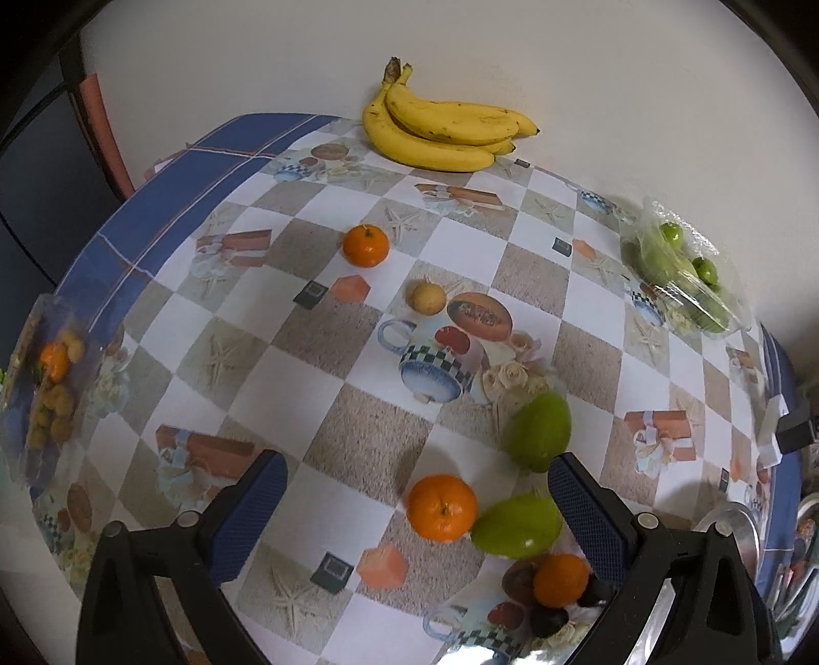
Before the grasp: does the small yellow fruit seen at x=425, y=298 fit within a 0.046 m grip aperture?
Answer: Yes
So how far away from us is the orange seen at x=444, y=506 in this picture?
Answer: Around 0.151 m
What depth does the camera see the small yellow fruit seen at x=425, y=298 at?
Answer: Around 0.222 m
